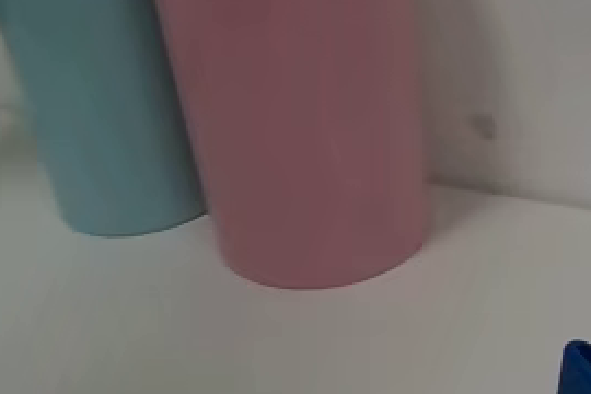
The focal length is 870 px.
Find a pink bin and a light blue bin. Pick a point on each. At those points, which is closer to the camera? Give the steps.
Pink bin: pixel (292, 51), depth ≈ 46.0 cm
Light blue bin: pixel (77, 18), depth ≈ 55.3 cm
Depths: 46.0 < 55.3
Answer: pink bin
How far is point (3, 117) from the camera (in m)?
0.915
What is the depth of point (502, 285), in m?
0.507
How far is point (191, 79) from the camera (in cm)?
50.7
